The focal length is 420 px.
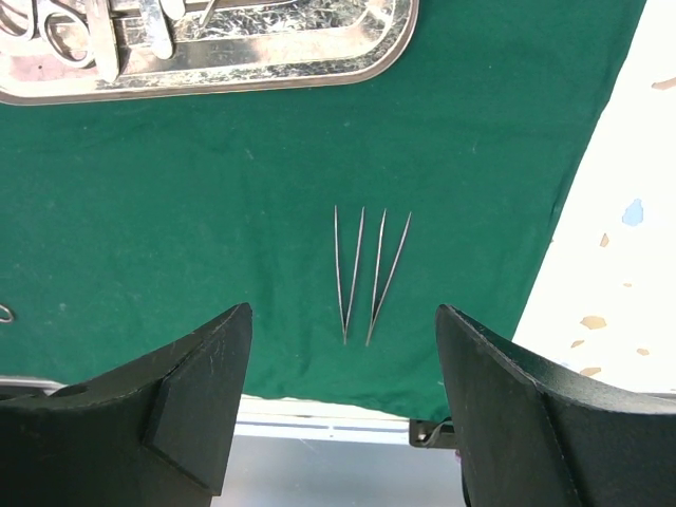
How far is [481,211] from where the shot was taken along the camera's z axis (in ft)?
0.833

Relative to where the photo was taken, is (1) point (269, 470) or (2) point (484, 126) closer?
(2) point (484, 126)

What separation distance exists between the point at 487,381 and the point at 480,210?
0.581 feet

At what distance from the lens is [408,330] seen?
33.1 centimetres

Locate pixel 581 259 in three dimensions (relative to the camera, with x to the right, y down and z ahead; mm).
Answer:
(155, -1, 272)

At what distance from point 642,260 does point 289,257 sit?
23.4 centimetres

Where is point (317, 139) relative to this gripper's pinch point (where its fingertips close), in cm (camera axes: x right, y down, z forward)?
(-1.5, -8.5, 8.4)

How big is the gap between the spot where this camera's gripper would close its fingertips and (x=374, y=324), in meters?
0.186

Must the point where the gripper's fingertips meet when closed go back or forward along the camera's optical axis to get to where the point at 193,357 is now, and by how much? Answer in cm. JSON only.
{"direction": "back", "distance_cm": 5.7}

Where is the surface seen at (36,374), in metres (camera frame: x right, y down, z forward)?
(-0.328, 0.121, 0.434)

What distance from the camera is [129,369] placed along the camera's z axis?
0.281ft

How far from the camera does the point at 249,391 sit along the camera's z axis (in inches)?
16.24

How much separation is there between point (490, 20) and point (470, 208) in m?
0.102

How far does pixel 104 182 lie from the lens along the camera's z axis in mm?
267

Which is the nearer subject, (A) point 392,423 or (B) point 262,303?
(B) point 262,303

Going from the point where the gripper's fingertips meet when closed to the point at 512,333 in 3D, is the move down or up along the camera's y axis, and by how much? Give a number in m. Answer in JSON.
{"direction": "down", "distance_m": 0.039}

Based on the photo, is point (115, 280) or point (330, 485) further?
point (330, 485)

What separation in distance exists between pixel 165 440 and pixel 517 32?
21.0 cm

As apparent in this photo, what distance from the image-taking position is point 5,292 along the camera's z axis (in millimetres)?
350

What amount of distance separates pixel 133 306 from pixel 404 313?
225mm

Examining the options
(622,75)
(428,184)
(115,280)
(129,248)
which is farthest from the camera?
(115,280)

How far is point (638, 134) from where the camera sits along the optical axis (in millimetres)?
214

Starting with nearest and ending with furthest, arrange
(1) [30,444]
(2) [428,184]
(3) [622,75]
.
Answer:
(1) [30,444] < (3) [622,75] < (2) [428,184]

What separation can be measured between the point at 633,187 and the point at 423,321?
16.3 cm

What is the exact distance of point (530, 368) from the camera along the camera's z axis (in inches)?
3.36

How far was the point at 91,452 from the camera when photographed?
55 mm

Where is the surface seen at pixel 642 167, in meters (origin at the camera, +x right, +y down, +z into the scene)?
(0.163, -0.051, 0.226)
